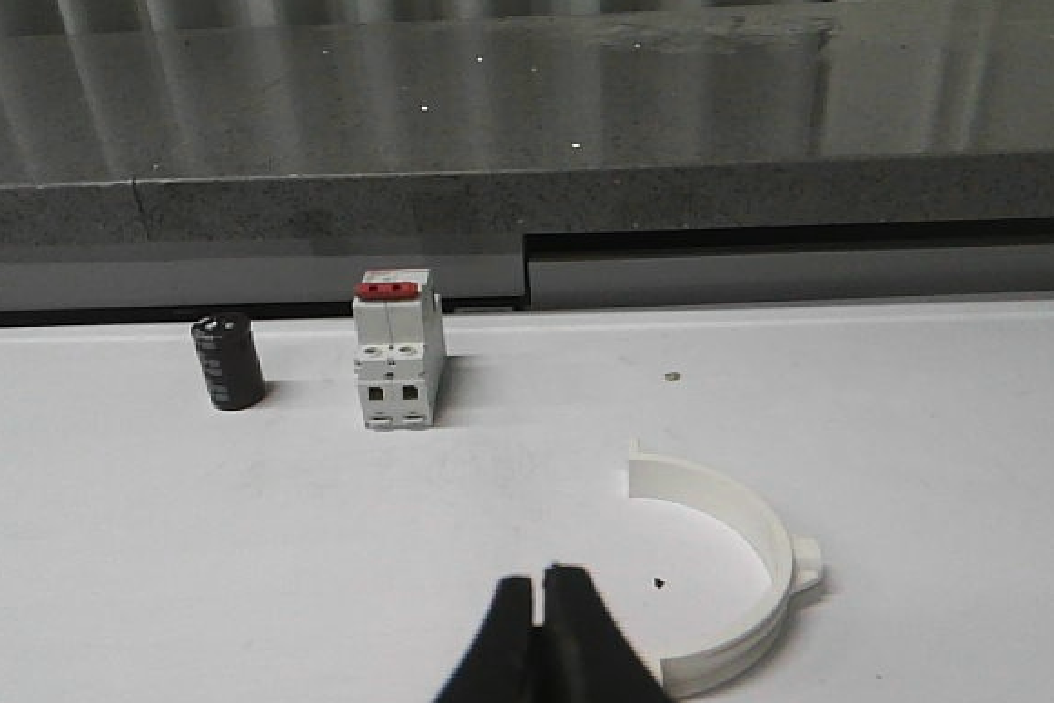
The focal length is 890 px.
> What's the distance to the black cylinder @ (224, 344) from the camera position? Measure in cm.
Roughly 47.5 cm from the viewpoint.
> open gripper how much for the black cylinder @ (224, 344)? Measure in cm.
I'd estimate 2.9 cm.
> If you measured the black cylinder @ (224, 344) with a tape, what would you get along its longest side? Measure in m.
Estimated 0.051 m.
